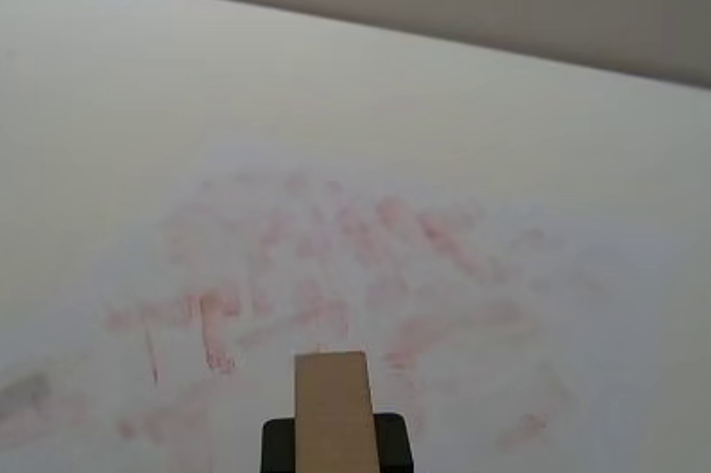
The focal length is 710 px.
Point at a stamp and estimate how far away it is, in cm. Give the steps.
Position in the image: (335, 445)
Edge pixels: (294, 469), (380, 465)
Size in pixels = √((380 − 294)² + (469 − 465)²) = 86 px
Actual size ≈ 1.9 cm
Depth = focal length × actual size / size in pixels = 710 × 1.9 / 86 = 15.7 cm
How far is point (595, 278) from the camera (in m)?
0.266
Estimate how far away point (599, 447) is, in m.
0.210
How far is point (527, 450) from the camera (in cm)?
21.0
